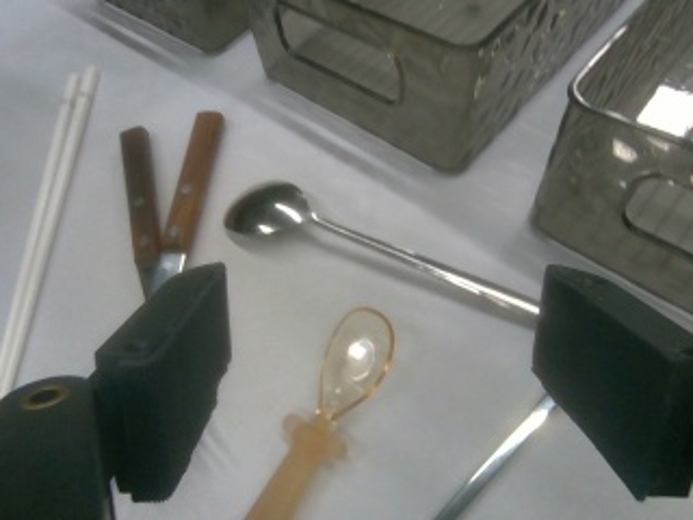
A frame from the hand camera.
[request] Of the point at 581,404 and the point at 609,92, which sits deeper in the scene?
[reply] the point at 609,92
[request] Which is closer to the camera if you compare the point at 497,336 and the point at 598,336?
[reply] the point at 598,336
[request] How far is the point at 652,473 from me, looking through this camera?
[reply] ~7.1 cm
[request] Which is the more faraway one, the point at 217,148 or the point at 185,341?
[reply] the point at 217,148
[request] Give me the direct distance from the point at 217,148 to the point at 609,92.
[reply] ~20.1 cm
